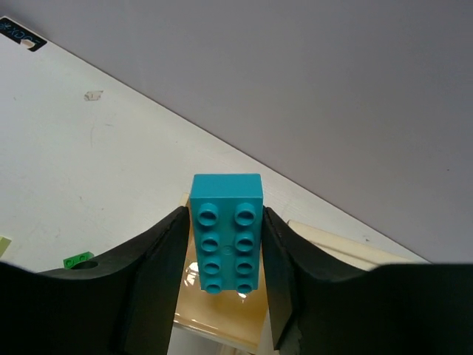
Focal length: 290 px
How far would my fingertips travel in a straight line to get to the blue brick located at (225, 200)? Roughly 24 mm.
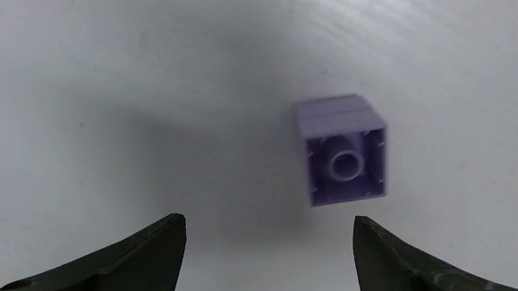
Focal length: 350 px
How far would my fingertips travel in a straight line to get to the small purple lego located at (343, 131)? Roughly 50 mm.
